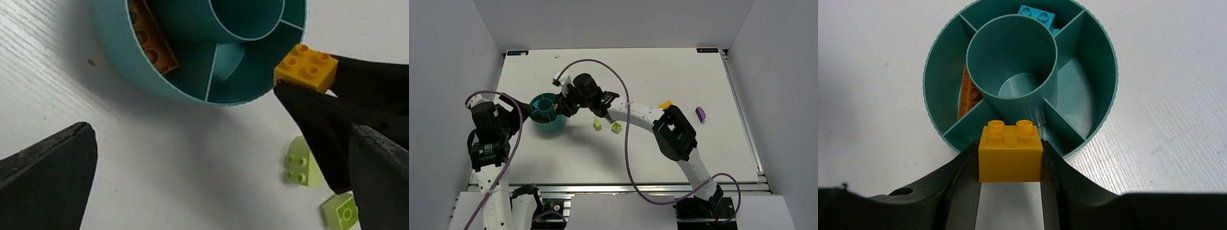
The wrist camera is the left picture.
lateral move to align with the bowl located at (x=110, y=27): left: 3 inches
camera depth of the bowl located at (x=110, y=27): 12 inches
